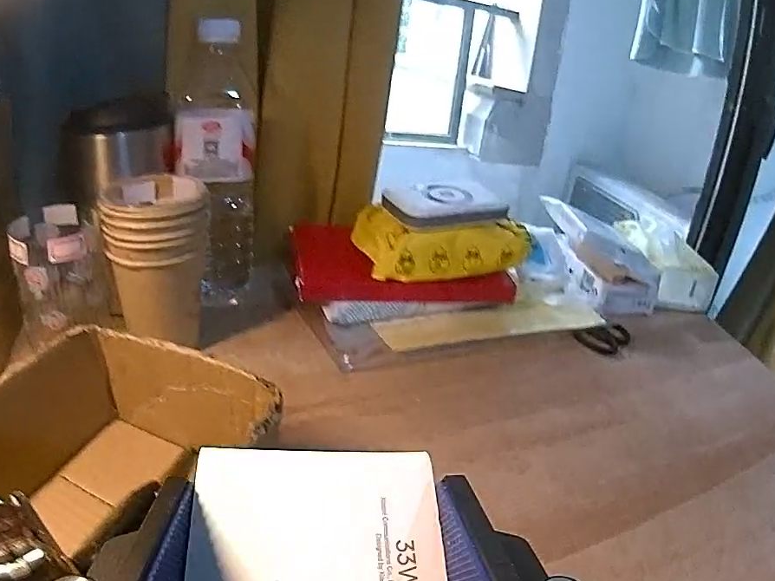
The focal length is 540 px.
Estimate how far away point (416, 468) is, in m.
0.122
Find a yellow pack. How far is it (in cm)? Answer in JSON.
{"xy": [401, 253], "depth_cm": 39.1}
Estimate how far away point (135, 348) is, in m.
0.275
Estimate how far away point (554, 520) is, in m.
0.268
